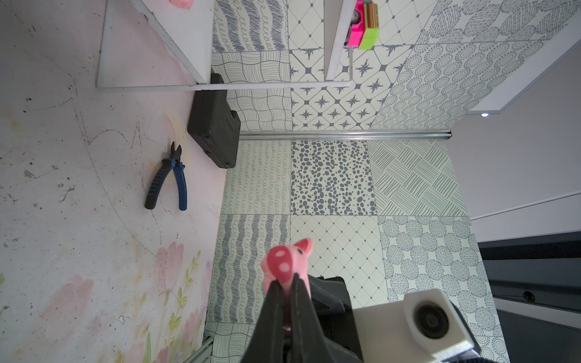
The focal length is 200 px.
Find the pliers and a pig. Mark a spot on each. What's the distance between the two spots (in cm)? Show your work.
Pliers: at (170, 163), depth ≈ 43.2 cm
Pig: at (285, 261), depth ≈ 9.2 cm
Difference across the image ≈ 25.3 cm
Depth difference = 43.2 - 9.2 = 34.0 cm
Total distance = √(difference across the image² + depth difference²) = √(25.3² + 34.0²) = 42.4 cm
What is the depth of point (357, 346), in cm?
15.9
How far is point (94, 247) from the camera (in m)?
0.290
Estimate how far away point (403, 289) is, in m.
0.704
